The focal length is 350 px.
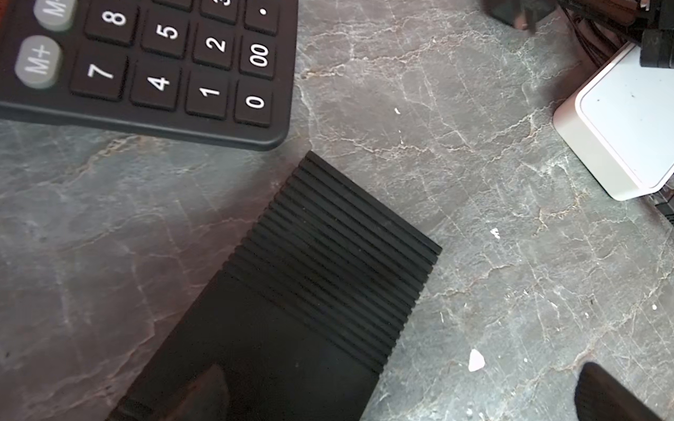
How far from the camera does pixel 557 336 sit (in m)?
0.17

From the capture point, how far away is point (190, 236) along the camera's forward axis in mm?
155

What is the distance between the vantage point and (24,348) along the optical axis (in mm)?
140

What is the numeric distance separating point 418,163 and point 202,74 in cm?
10.3

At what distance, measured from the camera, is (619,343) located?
0.582 feet

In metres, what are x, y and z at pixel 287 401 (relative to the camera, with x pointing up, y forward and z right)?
(-0.056, 0.124, -0.014)

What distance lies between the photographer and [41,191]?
0.15 meters

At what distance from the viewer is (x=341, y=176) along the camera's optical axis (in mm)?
141

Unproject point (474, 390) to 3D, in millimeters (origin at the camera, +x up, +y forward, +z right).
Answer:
(-76, 159, 63)

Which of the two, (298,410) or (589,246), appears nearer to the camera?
(298,410)

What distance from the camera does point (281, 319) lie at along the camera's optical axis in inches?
5.04

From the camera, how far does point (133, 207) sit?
154 millimetres

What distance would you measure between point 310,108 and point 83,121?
0.277 ft

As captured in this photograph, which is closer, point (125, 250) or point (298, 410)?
point (298, 410)

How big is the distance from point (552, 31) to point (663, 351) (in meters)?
0.20

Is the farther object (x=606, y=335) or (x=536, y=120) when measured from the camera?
(x=536, y=120)

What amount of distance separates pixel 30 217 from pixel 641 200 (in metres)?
0.31

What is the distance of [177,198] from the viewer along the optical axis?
157 millimetres

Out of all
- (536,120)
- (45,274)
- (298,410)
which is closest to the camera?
(298,410)

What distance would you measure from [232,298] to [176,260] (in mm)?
38

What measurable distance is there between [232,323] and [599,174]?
210mm

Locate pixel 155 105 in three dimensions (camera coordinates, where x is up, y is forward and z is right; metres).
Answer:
(0.037, 0.143, -0.065)

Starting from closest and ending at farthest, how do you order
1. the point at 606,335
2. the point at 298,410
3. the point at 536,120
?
1. the point at 298,410
2. the point at 606,335
3. the point at 536,120
